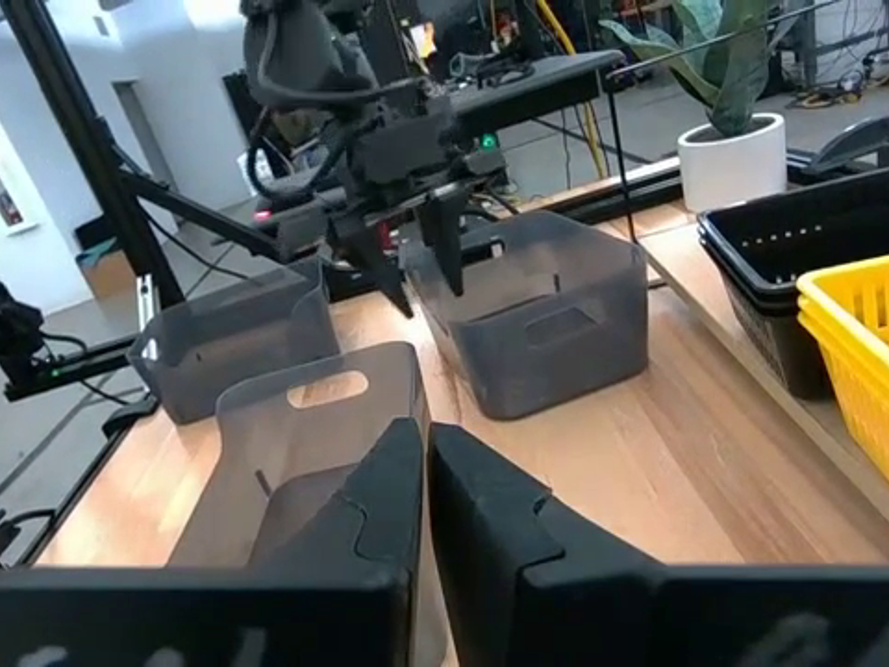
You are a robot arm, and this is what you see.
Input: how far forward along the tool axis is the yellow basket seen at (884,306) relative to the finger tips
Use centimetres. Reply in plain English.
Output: The along-axis distance from the fingertips to the yellow basket seen at (884,306) works out to 12.4 centimetres.
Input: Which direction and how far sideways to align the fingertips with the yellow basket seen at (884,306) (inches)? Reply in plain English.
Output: The side offset from the fingertips to the yellow basket seen at (884,306) works out to 7.4 inches right.
